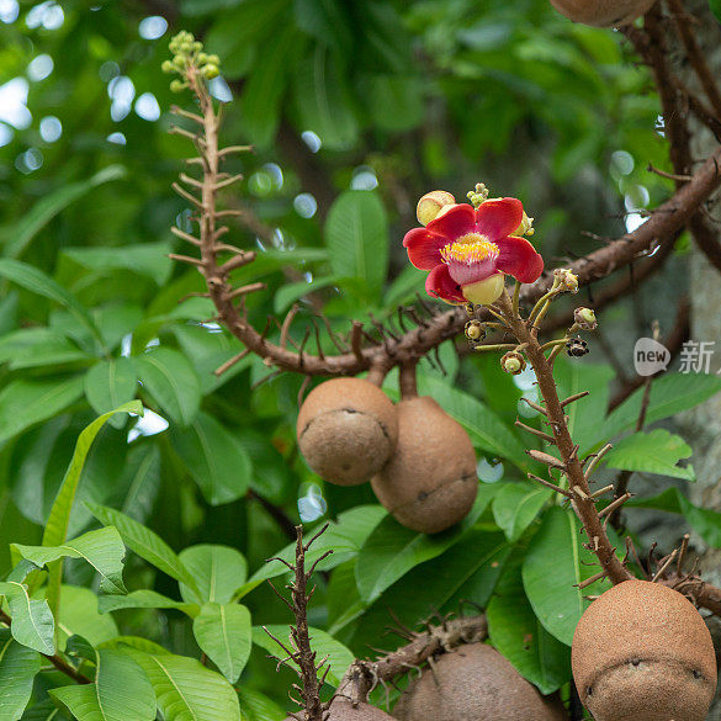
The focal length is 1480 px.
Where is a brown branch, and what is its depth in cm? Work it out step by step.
Position in the image: (409, 656)
Opposite edges: (335, 693), (484, 619)
Size in the image = sqrt((484 - 335)**2 + (693 - 619)**2) = 166 px
Real size ~ 15.8 cm
Distance from the camera = focal length * real size / size in the image = 1480 * 15.8 / 166 = 140.9 cm
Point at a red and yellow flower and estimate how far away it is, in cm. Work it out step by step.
Position in the image: (473, 250)
Opposite edges: (409, 258), (529, 243)
Size in the image = sqrt((529 - 409)**2 + (258 - 243)**2) = 121 px
Real size ~ 9.6 cm
Distance from the camera = focal length * real size / size in the image = 1480 * 9.6 / 121 = 117.4 cm
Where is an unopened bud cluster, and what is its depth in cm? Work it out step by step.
Position in the image: (189, 61)
Opposite edges: (168, 48), (218, 74)
Size in the image = sqrt((218 - 168)**2 + (74 - 48)**2) = 56 px
Real size ~ 5.8 cm
Distance from the camera = focal length * real size / size in the image = 1480 * 5.8 / 56 = 153.3 cm
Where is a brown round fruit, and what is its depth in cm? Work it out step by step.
Position in the image: (428, 468)
Opposite edges: (428, 397), (428, 533)
Size in the image = 533 - 397 = 136 px
Real size ~ 13.6 cm
Distance from the camera = focal length * real size / size in the image = 1480 * 13.6 / 136 = 148.0 cm
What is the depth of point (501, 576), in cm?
158.3
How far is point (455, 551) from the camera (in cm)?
161.1
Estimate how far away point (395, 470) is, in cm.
148.3
